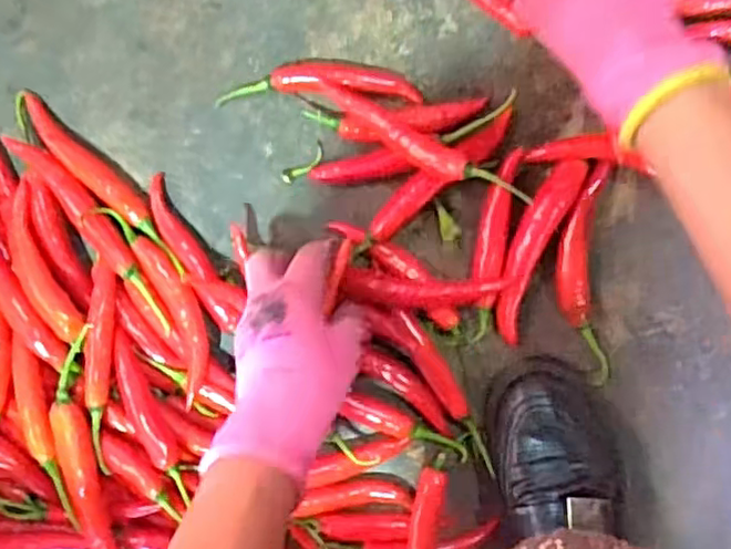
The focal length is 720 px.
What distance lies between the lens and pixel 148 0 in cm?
50.2

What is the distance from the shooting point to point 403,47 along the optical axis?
0.499m

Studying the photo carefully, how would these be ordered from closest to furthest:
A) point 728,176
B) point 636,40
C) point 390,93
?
point 728,176, point 636,40, point 390,93

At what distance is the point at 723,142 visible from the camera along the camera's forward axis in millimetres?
305

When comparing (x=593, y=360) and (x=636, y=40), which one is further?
(x=593, y=360)

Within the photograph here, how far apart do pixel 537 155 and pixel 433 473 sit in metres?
0.234

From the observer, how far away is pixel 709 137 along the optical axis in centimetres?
30.9

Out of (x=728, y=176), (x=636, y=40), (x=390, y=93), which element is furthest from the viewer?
(x=390, y=93)

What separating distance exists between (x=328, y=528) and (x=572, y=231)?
0.904 feet

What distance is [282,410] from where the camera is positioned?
388mm

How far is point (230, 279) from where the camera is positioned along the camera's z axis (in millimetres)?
516

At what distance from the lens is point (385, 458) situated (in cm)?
52.9

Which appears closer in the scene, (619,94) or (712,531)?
(619,94)

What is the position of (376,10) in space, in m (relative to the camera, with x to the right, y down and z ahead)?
(0.007, -0.183, 0.498)

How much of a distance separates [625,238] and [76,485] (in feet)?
1.347

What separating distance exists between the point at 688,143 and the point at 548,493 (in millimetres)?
261

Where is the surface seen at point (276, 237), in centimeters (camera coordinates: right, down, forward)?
(-6.5, -2.7, 52.4)

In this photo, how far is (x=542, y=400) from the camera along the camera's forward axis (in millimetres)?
492

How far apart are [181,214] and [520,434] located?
0.286 meters

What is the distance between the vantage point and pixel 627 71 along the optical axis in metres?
0.335

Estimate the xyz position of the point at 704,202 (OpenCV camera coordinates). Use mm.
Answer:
(148, -32, 314)

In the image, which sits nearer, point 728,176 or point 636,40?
point 728,176

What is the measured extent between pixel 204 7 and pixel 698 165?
1.124 ft
